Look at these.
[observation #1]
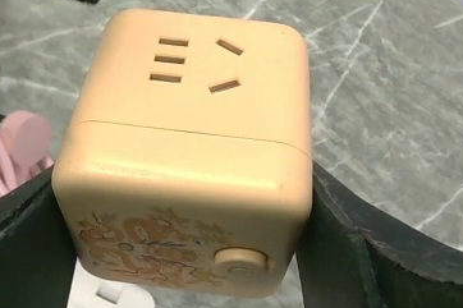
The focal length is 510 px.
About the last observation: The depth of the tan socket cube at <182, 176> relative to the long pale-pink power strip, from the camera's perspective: closer.
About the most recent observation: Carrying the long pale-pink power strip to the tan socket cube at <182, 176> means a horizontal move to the right in the frame.
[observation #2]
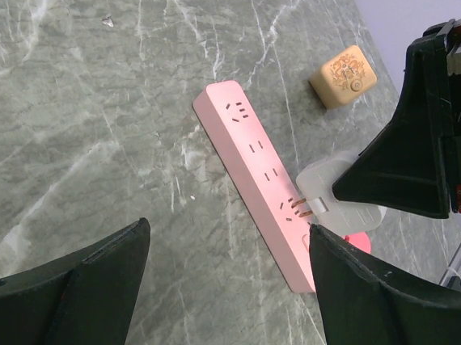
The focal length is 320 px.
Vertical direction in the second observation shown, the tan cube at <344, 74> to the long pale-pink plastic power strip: down.
